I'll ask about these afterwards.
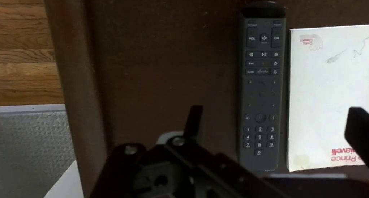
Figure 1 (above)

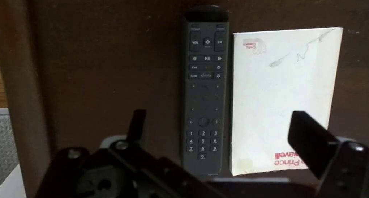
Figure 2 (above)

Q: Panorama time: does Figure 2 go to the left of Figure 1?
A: no
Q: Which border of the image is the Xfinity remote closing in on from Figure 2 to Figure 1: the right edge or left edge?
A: right edge
